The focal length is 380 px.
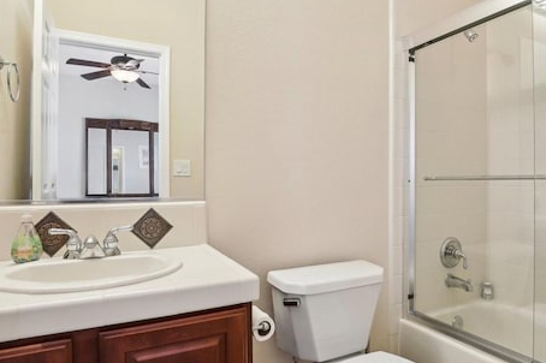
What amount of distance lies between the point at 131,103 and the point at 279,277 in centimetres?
84

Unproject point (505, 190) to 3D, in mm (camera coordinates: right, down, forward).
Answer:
(1218, 47, 1871)

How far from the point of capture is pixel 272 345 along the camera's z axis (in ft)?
5.17

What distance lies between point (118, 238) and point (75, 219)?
0.14 meters

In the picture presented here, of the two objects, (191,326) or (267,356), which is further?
(267,356)

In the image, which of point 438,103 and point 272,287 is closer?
point 272,287

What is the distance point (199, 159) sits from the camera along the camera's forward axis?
1462mm

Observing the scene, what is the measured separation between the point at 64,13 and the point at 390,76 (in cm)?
139

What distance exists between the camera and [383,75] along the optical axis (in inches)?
72.1

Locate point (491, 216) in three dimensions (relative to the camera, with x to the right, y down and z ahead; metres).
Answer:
(1.17, 0.19, 1.92)

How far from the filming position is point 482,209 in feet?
6.33

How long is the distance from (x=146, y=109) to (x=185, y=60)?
0.79ft

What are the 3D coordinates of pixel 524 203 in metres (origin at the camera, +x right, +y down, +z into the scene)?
(1.28, 0.11, 1.81)

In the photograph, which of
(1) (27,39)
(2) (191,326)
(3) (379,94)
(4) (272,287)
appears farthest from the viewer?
(3) (379,94)

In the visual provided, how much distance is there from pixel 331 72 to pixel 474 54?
761 mm

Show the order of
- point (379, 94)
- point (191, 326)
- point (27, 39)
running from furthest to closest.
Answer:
1. point (379, 94)
2. point (27, 39)
3. point (191, 326)

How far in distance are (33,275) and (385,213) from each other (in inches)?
56.3

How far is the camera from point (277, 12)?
63.2 inches

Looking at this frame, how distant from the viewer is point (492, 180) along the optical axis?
1.92 m

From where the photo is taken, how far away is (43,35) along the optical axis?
1.31 metres

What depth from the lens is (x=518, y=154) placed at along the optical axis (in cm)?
184

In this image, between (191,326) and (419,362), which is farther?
(419,362)

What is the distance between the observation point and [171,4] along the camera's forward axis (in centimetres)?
143
